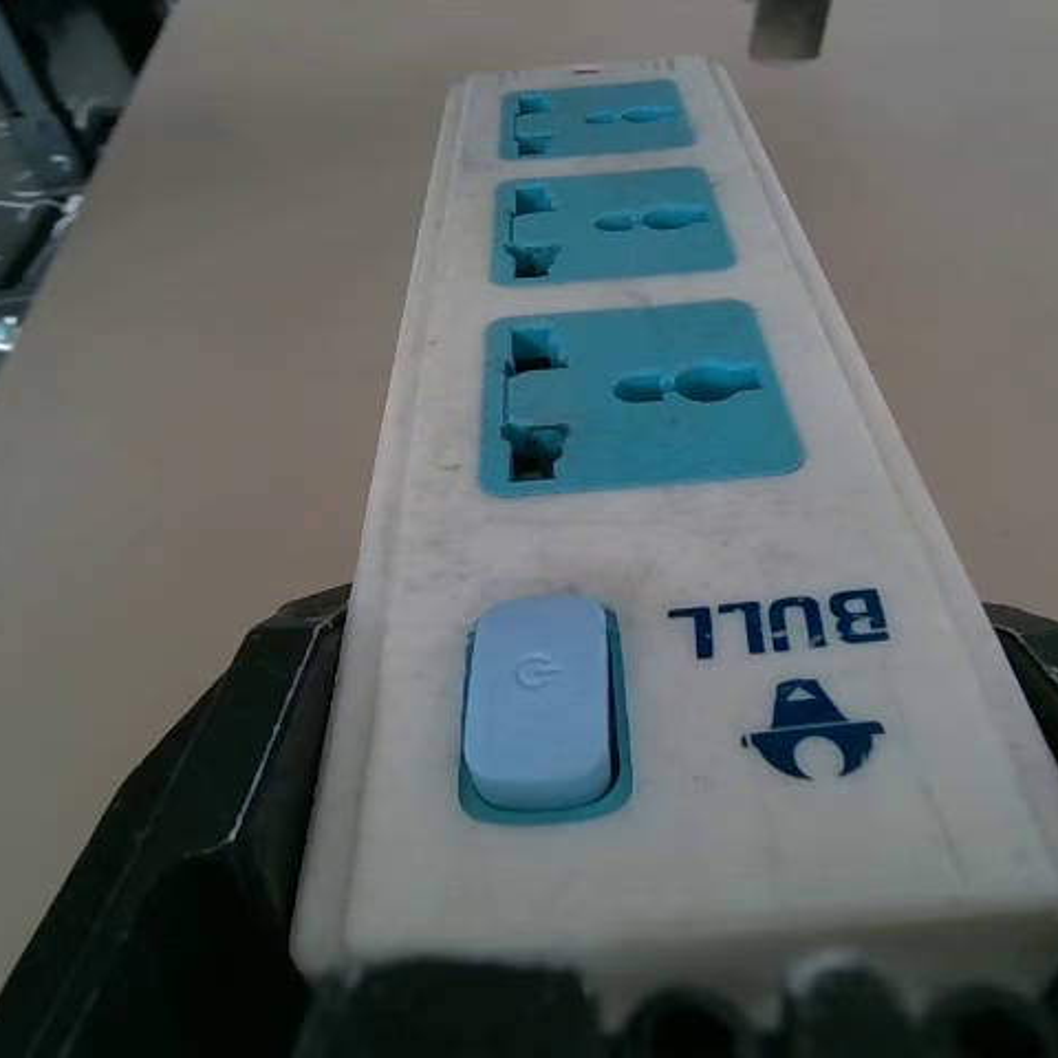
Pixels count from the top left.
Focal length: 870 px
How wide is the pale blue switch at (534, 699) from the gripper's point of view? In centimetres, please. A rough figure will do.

1

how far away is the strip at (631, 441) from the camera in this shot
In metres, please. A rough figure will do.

0.09

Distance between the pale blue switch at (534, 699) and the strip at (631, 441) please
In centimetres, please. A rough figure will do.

3

